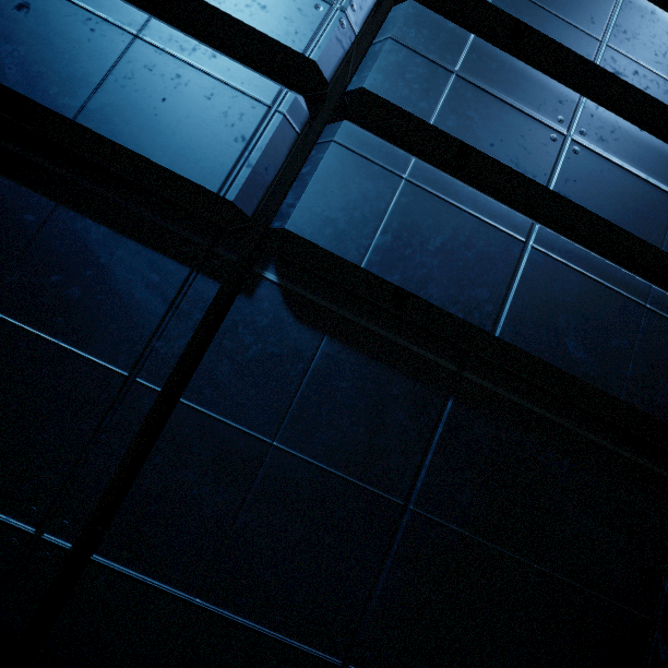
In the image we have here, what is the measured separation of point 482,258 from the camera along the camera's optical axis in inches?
71.0

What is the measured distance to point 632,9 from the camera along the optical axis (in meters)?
2.21

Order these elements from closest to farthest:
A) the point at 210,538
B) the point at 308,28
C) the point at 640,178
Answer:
the point at 210,538 < the point at 308,28 < the point at 640,178

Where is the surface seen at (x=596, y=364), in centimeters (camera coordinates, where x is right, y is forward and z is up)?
(136, 181, -16)

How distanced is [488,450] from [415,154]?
1710 millimetres

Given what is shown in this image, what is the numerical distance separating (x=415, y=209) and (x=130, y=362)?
63.5 inches

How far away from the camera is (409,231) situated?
1.77m

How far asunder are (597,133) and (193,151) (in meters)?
2.27

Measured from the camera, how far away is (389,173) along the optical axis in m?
1.80

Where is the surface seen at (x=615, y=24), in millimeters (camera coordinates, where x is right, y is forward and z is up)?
(1781, 2167, 1959)

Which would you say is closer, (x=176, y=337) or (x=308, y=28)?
(x=176, y=337)

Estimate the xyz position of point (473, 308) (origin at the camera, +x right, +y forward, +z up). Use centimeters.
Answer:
(70, 175, 13)

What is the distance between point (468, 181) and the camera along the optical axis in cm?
202

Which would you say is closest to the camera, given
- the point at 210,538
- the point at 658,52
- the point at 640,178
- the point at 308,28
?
the point at 210,538

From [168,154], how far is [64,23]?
0.83 metres

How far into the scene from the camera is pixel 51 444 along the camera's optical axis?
5.27 ft

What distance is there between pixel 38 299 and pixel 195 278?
0.73m

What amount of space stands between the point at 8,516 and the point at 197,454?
0.81 m

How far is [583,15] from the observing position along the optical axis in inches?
84.3

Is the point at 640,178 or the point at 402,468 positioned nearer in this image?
the point at 402,468

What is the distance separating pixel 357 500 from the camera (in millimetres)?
1754

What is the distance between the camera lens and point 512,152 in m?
1.92
